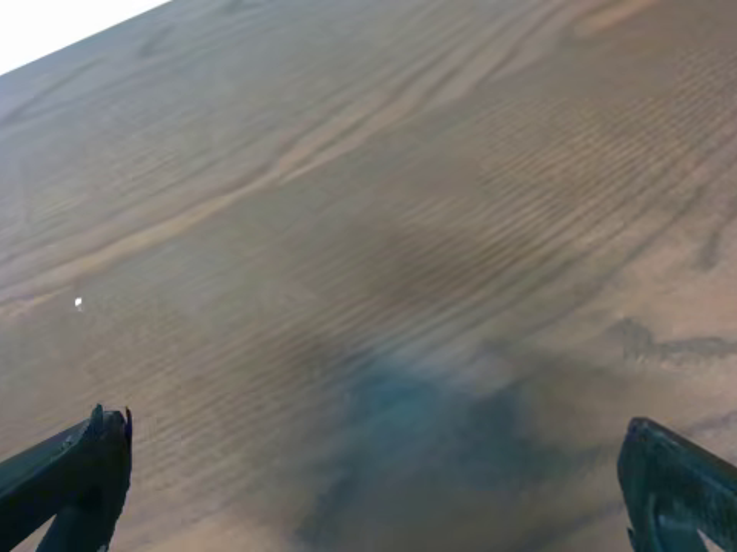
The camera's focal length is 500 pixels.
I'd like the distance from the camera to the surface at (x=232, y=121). Roughly 365 mm from the viewpoint.
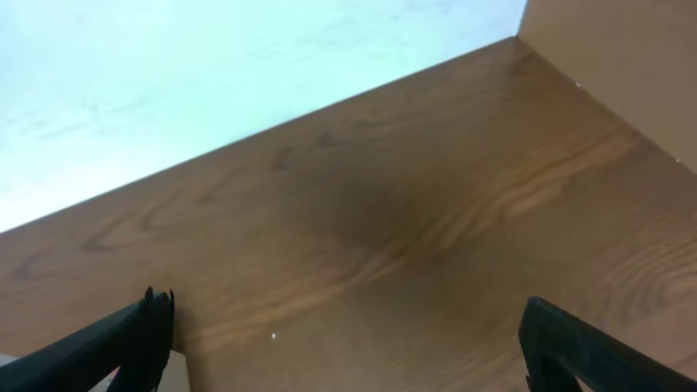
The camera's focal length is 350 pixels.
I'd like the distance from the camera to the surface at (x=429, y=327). Roughly 440 mm from the viewpoint.
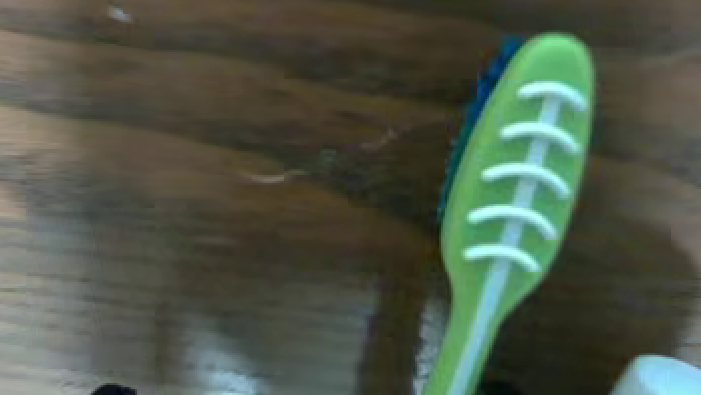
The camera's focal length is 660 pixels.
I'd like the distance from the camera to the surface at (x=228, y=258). Roughly 97 mm from the viewpoint.
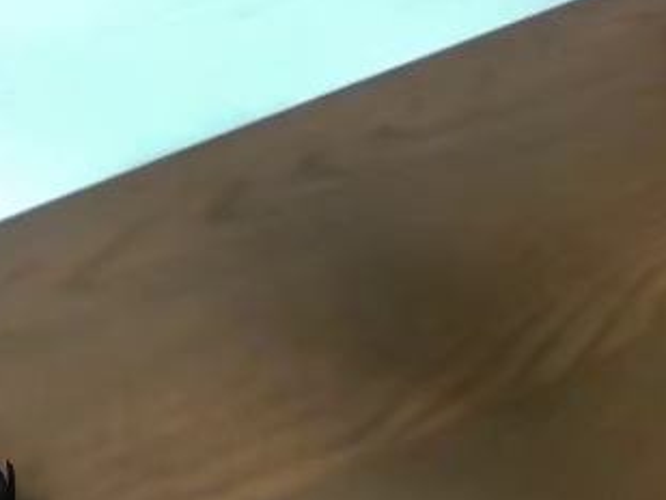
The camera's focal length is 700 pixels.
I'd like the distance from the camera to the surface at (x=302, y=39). Roughly 646 mm from the viewpoint.
